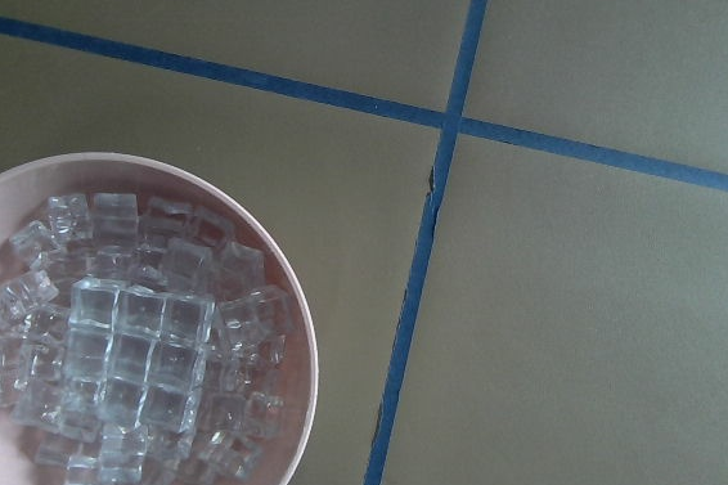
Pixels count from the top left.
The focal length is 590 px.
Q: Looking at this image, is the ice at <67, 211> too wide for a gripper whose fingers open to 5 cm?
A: no
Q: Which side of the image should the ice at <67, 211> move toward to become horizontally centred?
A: right
